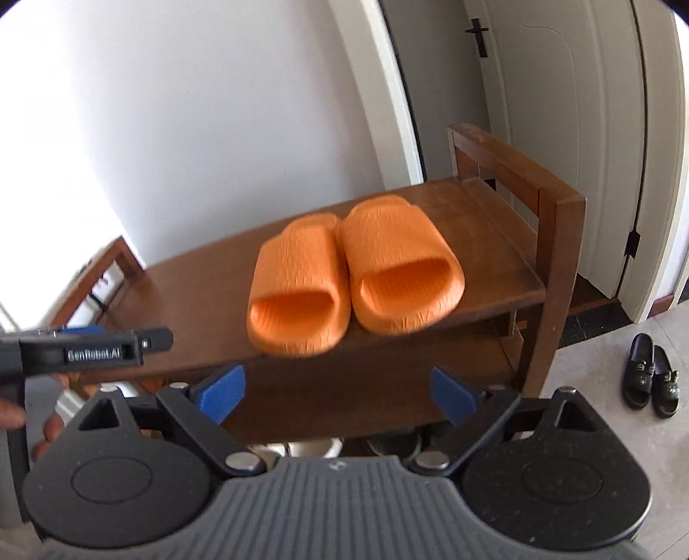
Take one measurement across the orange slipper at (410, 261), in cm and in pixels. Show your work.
True size ≈ 10.0 cm
Edges: (349, 271), (454, 255)
Apparent size = √((454 - 349)² + (271 - 255)²) = 106 px
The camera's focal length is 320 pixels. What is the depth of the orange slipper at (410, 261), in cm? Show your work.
Depth = focal length × true size / apparent size = 320 × 10.0 / 106 = 30.2 cm
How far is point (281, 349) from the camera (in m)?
0.284
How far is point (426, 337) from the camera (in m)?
0.511
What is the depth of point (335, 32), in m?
0.400
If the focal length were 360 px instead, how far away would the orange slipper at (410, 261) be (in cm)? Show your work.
Depth = focal length × true size / apparent size = 360 × 10.0 / 106 = 34.0 cm
